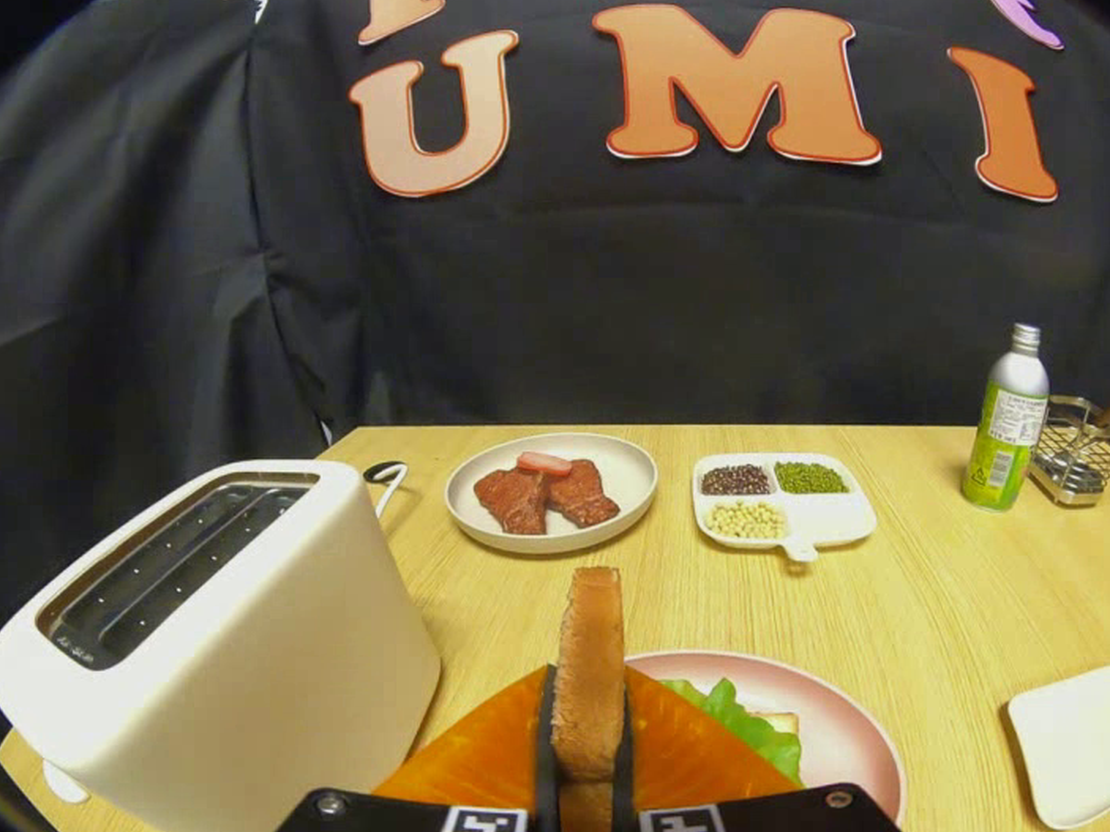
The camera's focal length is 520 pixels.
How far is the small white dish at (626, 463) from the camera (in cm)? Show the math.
Real span ≈ 20.7 cm
Edges: (447, 502), (653, 485)
Apparent span = √((653 − 447)² + (502 − 485)²) = 207 px
Distance from the camera = focal length × real span / apparent span = 520 × 20.7 / 207 = 52.0 cm
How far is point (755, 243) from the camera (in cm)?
62.3
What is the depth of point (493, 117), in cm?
60.0
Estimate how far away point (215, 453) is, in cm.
75.8
